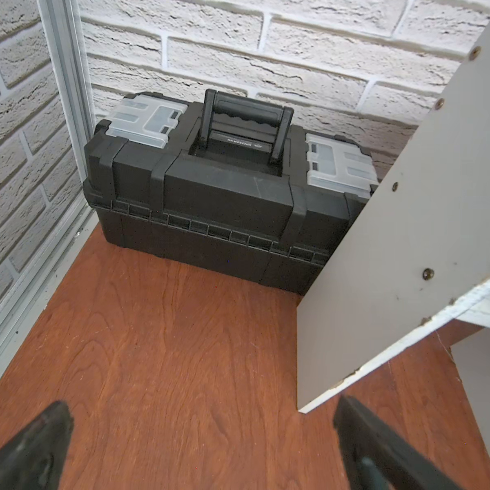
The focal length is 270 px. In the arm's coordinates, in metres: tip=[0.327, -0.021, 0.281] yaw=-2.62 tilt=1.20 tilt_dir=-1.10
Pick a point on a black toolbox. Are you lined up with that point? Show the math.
Black toolbox: pixel (210, 201)
Spot straight below the gripper: (176, 475)
Offset right in the image ≈ 0.019 m
Offset up in the image ≈ 0.252 m
Image right, in the arm's axes = (cos(yaw), sin(yaw)) = (cos(-2.62), sin(-2.62)) = (-0.867, -0.498)
Image up, in the arm's axes = (-sin(yaw), cos(yaw)) = (0.498, -0.867)
Move = offset right × image right + offset up × image up = 0.019 × (-0.867, -0.498) + 0.252 × (0.498, -0.867) = (0.109, -0.228) m
New position = tip + move = (0.327, -0.021) + (0.109, -0.228) = (0.436, -0.249) m
Distance to move = √(0.109² + (-0.228)²) = 0.253 m
Lined up (within 0.02 m)? 0.253 ≥ 0.02, so no
